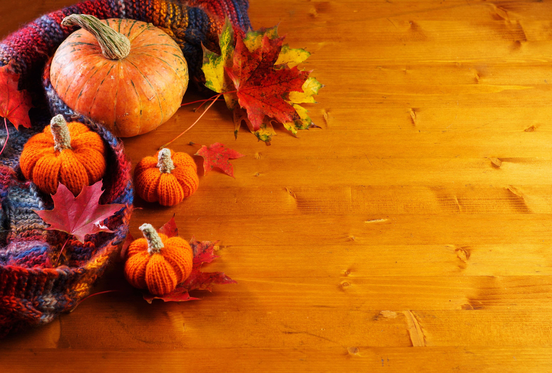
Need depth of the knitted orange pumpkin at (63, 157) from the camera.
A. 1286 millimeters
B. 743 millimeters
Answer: B.
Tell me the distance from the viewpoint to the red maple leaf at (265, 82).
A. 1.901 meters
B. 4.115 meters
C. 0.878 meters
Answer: C.
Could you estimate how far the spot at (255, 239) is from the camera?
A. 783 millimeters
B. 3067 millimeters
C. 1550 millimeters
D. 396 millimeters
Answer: A.
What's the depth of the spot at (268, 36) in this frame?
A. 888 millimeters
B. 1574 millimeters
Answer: A.
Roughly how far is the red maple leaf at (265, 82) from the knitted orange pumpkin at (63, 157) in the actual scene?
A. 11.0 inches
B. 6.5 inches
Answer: A.
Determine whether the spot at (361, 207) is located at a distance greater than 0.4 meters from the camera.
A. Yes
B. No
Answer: A.
